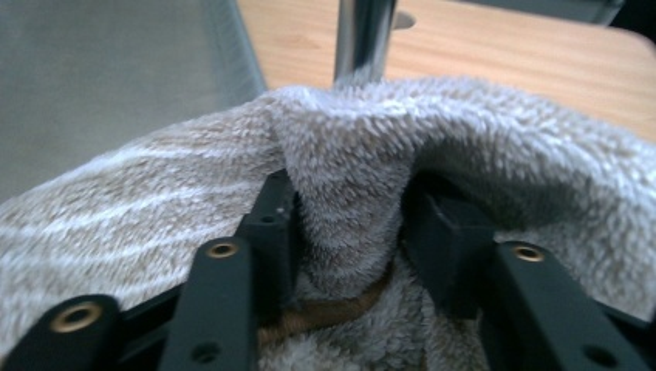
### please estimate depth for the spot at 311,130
8.0 cm.

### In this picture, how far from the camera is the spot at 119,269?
10.0 cm.

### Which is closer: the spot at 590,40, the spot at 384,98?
The spot at 384,98.

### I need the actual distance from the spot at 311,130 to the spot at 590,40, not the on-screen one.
38.2 cm.

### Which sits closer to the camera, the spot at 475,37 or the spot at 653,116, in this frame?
The spot at 653,116.

